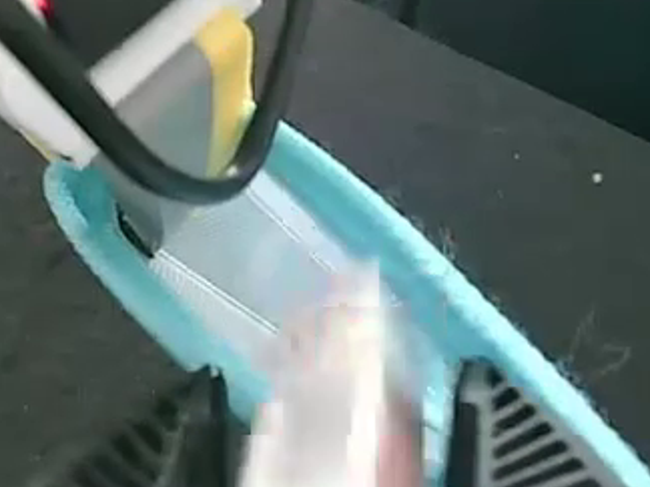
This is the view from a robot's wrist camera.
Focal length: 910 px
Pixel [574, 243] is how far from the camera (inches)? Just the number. 16
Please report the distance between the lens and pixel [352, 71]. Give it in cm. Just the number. 49
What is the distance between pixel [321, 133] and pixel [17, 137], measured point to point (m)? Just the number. 0.14
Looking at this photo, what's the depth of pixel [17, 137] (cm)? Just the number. 42
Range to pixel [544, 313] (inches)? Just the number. 14
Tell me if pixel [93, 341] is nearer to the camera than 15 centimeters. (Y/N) N.
